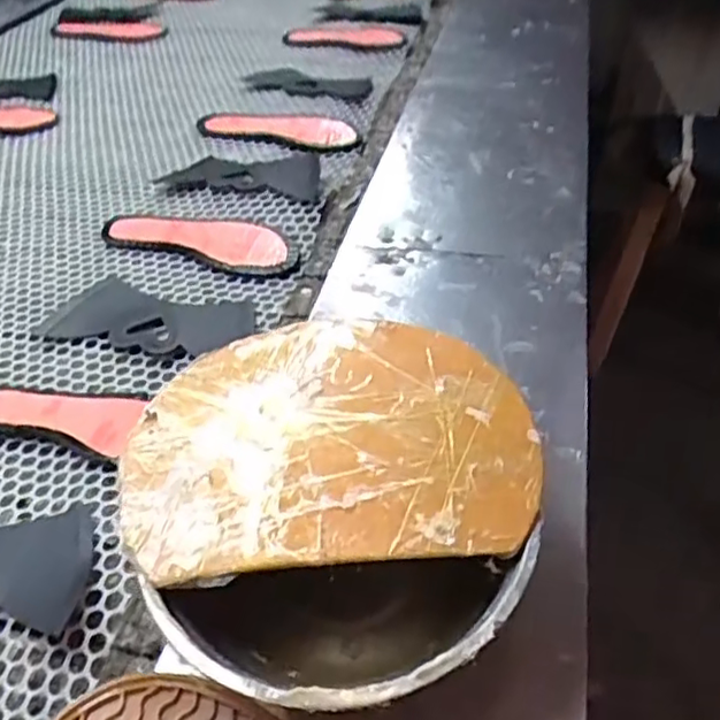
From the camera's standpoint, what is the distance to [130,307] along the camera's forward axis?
0.692 m

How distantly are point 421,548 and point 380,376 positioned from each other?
128 millimetres

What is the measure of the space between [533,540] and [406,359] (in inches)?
5.99

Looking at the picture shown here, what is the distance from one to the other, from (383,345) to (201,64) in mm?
1038

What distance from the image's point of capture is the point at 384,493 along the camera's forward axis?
0.392 metres

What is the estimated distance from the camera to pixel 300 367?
47.7 cm

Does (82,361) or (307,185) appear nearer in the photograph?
(82,361)

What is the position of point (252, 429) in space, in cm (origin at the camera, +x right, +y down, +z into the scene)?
(-6.7, 4.3, 43.5)

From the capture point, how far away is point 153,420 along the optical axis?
1.450 feet

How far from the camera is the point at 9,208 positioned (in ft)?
2.790

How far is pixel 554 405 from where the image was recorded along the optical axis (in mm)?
526

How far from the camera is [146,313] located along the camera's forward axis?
2.238 ft

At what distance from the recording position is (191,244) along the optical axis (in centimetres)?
76.1

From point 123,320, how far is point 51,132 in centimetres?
49.8

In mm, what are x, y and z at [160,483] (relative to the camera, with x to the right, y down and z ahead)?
(-116, 72, 407)

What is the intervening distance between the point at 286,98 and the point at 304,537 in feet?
2.879

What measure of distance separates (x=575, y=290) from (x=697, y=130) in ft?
2.685

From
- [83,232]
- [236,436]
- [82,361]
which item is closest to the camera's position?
[236,436]

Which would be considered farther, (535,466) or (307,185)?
(307,185)

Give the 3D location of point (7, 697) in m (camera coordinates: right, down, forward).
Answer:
(-0.211, 0.202, 0.419)

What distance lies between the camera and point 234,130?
3.232 feet

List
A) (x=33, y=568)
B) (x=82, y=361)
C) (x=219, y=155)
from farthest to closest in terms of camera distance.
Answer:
(x=219, y=155)
(x=82, y=361)
(x=33, y=568)
